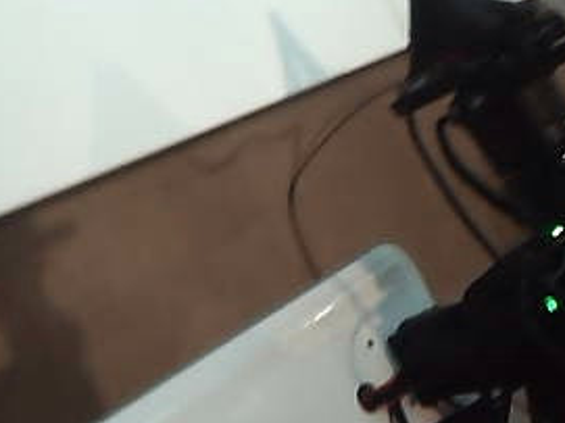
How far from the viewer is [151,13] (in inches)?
24.21

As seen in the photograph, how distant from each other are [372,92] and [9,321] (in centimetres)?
92.8

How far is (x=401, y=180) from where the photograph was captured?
74.90 inches

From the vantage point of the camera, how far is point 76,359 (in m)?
1.339

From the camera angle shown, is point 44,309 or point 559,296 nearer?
point 559,296

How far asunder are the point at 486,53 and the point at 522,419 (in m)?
0.308

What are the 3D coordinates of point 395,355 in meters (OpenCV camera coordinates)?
(0.078, 0.099, 0.673)

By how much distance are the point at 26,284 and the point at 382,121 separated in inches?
34.28

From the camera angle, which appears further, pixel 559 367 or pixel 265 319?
pixel 265 319

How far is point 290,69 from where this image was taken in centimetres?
68.8

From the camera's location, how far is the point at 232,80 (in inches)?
25.45

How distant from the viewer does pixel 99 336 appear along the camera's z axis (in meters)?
1.370

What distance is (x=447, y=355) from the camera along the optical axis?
62.8 centimetres

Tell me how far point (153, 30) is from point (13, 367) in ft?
2.590

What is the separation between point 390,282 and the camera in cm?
69.7

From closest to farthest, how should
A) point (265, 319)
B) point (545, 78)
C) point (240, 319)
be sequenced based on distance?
point (545, 78), point (265, 319), point (240, 319)

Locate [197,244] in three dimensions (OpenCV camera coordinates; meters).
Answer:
(-0.138, 0.054, 1.528)

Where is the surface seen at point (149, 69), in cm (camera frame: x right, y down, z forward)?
(-8.6, -9.1, 60.1)

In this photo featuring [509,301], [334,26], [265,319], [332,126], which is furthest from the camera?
[332,126]

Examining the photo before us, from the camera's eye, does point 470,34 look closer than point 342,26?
Yes

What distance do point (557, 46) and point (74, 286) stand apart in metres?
0.972

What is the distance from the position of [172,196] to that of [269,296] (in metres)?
0.240

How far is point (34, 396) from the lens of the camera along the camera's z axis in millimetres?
1285
